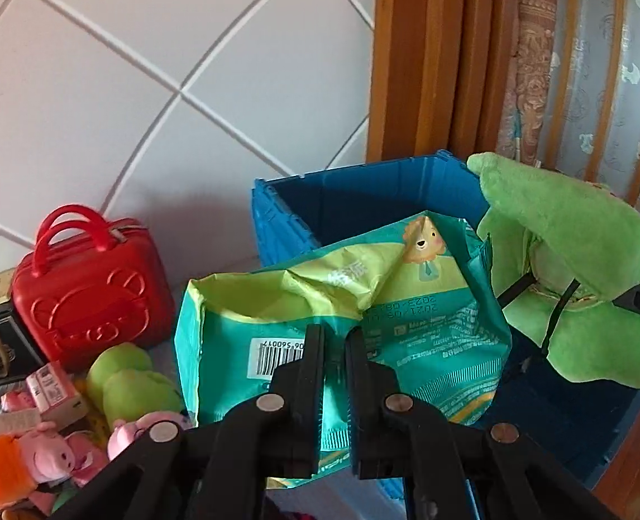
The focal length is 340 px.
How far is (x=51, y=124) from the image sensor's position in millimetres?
448

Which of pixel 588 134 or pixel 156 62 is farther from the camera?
pixel 588 134

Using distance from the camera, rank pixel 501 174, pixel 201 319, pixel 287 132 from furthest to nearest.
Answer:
1. pixel 287 132
2. pixel 501 174
3. pixel 201 319

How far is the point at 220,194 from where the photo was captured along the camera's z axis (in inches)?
29.01

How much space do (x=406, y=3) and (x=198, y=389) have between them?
0.81 meters

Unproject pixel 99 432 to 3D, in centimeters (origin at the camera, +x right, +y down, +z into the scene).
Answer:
(-35.7, 28.0, 42.1)

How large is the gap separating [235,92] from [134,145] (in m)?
0.23

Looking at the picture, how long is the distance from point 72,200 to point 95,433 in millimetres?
433

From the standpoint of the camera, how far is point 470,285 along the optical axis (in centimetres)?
13.4

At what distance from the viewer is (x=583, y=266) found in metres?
0.15

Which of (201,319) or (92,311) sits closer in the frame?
(201,319)

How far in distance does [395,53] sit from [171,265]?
2.305 feet

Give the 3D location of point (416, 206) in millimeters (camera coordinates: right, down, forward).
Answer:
(206, -113, 711)

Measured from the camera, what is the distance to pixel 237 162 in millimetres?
720

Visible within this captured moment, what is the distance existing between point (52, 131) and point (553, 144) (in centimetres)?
166.9

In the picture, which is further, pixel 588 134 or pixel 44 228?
pixel 588 134

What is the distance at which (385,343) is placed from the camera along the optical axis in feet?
0.41

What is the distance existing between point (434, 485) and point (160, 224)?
2.446 ft

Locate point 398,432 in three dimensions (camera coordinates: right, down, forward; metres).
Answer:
(0.018, 0.041, 0.072)

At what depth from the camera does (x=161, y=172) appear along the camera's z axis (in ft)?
2.07

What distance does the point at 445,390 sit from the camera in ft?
0.42

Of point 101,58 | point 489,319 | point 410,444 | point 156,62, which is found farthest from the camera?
point 156,62

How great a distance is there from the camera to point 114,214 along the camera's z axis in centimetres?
61.4
